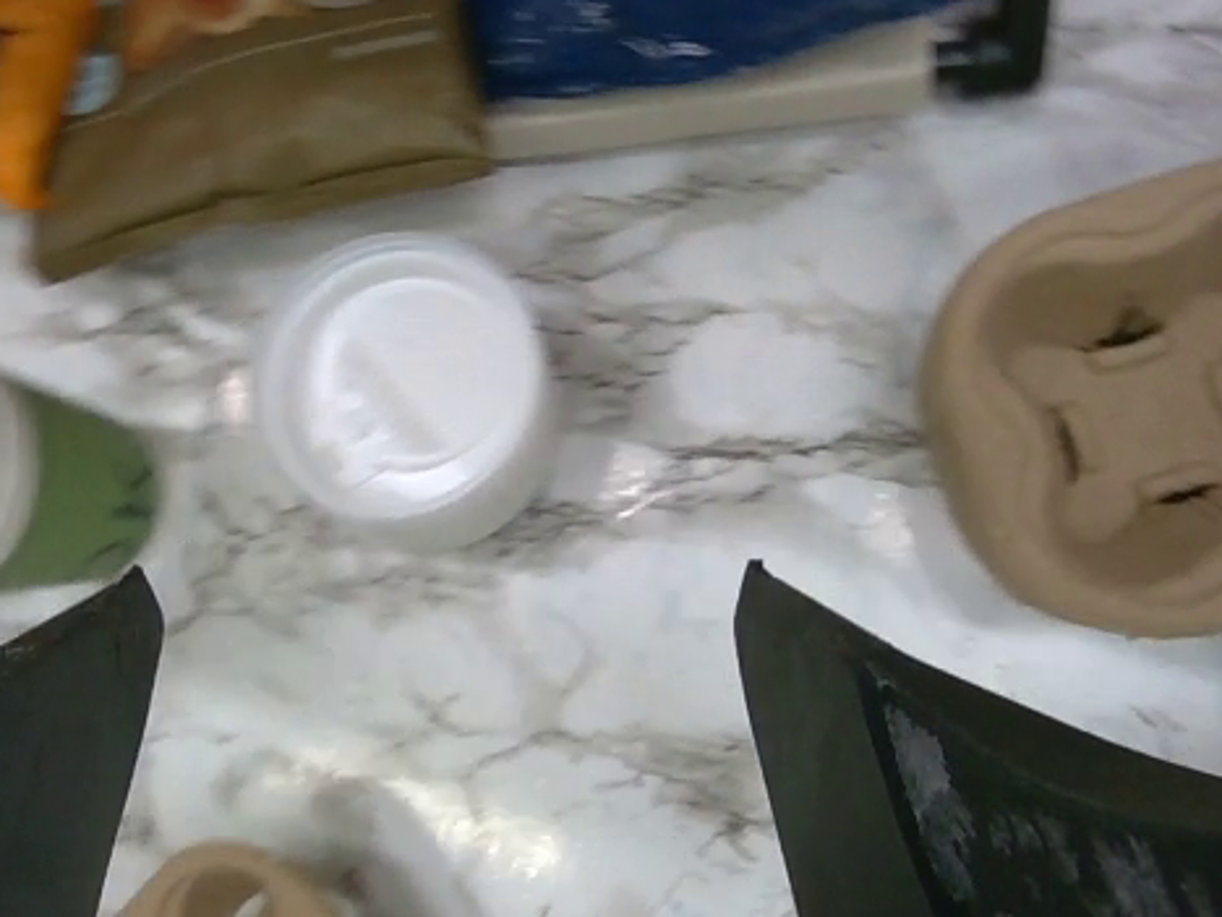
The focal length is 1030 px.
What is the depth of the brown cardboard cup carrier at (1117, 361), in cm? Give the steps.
Actual span ~ 10.4 cm
Opposite edges: (1117, 192), (1117, 628)
Apparent span = 628 - 192 = 436 px
Distance from the camera = focal length * actual span / apparent span = 1030 * 10.4 / 436 = 24.6 cm
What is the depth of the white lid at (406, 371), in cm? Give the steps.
Actual span ~ 8.9 cm
Opposite edges: (275, 450), (521, 303)
Apparent span = sqrt((521 - 275)**2 + (450 - 303)**2) = 287 px
Distance from the camera = focal length * actual span / apparent span = 1030 * 8.9 / 287 = 31.9 cm
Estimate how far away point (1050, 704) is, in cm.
31.1
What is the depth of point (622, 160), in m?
0.369
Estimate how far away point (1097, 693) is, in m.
0.307
